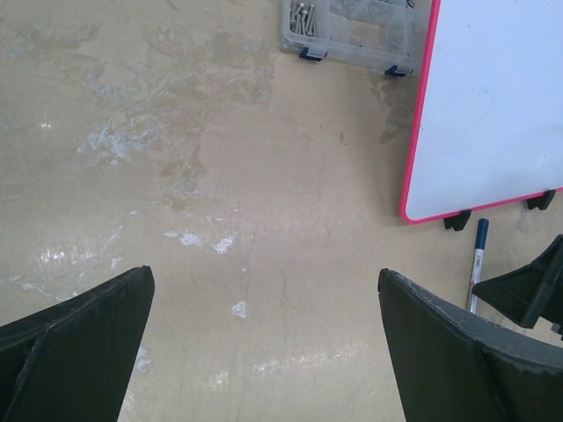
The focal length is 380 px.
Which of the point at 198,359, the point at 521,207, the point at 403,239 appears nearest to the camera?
the point at 198,359

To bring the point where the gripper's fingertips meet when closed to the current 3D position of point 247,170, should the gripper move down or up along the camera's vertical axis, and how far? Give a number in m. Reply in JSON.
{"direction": "up", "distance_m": 0.070}

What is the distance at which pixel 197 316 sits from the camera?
386 mm

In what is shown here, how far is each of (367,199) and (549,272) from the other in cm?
20.0

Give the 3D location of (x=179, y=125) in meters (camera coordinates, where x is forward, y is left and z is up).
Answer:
(0.401, 0.108, 0.091)

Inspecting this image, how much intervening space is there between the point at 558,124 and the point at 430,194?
0.627 feet

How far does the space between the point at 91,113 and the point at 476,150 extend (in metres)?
0.415

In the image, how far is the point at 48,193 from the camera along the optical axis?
35.7 cm

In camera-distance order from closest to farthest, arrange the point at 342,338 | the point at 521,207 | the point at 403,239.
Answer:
the point at 342,338
the point at 403,239
the point at 521,207

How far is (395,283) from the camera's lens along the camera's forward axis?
0.126m

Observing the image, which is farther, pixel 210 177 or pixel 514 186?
pixel 514 186

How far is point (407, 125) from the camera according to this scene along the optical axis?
0.491 m

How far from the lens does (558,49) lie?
0.403 m

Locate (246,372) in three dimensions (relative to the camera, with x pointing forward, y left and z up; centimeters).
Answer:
(39.5, 3.7, -17.0)

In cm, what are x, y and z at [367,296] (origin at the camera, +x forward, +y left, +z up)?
(44.8, -10.2, -10.2)

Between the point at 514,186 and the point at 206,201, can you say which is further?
the point at 514,186

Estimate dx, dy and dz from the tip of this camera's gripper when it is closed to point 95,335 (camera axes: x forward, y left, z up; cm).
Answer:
(-4.6, 4.4, -0.8)

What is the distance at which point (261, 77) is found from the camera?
1.428ft

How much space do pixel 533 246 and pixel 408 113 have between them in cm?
27.0

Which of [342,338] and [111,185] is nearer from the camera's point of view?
[111,185]

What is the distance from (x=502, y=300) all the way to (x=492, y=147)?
17.4 centimetres

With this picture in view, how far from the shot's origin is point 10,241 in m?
0.343

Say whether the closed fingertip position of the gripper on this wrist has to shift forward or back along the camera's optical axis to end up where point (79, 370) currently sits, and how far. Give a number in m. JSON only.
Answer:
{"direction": "back", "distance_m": 0.054}

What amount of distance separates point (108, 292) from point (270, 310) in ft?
1.026

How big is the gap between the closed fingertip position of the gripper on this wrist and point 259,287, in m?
0.268

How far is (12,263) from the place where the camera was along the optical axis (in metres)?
0.342

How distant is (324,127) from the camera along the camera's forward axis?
0.453 metres
